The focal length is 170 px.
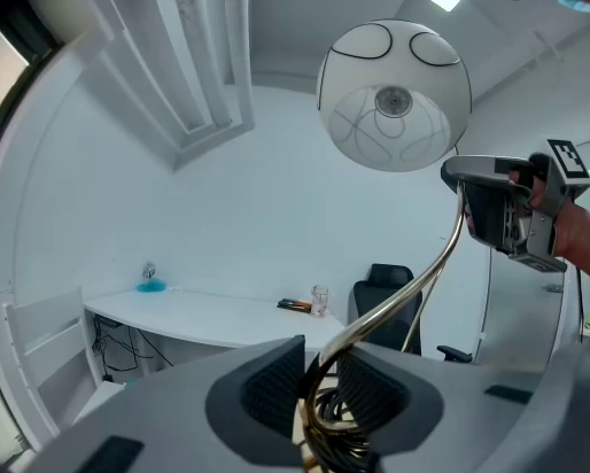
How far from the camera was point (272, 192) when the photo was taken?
112.6cm

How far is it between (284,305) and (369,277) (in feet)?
1.928

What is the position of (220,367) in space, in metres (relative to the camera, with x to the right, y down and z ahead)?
(-0.035, 0.058, 0.063)

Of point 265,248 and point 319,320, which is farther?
point 265,248

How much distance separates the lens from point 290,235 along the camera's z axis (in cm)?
109.7

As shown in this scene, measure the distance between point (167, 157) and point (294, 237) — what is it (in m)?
1.014

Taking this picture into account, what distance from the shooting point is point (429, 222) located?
46.02 inches

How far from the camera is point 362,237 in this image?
1.121 metres

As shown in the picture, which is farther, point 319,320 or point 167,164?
point 167,164

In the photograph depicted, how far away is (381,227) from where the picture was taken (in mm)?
1137

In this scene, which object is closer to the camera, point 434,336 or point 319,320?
point 319,320

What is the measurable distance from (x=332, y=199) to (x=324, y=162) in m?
0.279

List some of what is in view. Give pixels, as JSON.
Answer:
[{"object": "white globe shade", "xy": [395, 94]}]

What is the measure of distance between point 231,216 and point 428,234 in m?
1.479

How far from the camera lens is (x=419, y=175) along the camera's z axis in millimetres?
1216

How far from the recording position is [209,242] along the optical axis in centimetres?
106.5

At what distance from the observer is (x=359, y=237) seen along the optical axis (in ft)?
3.674

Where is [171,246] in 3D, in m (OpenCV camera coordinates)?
(-0.819, 0.052, 1.048)
